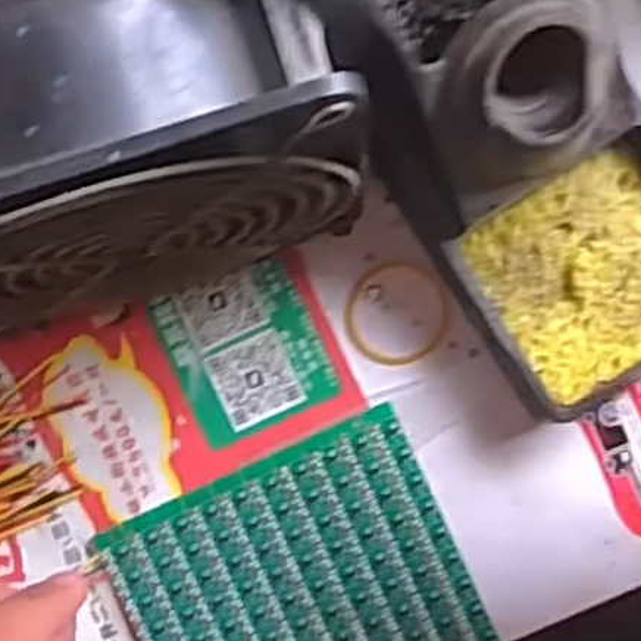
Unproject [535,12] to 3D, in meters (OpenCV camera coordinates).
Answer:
(0.049, -0.069, 0.230)

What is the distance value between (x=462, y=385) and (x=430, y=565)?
0.181ft

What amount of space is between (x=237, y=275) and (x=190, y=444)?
5.3cm

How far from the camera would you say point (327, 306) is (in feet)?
0.997

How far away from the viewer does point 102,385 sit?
30.2cm

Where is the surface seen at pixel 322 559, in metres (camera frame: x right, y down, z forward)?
(0.001, 0.072, 0.294)

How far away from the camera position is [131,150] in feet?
0.609

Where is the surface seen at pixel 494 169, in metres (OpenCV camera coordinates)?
(0.045, -0.038, 0.257)

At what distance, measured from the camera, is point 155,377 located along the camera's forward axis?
11.85 inches

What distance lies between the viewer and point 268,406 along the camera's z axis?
11.93 inches

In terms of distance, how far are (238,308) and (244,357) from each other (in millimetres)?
15

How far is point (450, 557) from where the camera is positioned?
0.292 m

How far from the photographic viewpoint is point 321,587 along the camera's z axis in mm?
294

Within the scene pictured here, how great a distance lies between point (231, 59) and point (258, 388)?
126mm

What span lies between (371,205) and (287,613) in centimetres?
12.6

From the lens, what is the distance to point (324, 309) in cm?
30.4

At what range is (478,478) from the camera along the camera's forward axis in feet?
0.999
